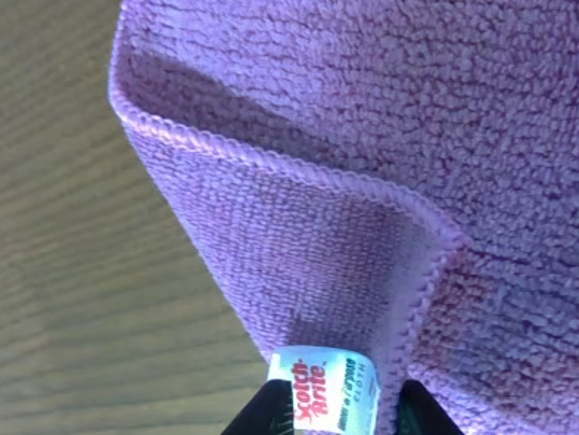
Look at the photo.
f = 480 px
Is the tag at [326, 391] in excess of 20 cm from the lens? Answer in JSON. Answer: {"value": false}
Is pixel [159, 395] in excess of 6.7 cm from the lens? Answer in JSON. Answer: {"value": true}
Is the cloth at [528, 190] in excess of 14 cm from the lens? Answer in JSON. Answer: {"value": false}
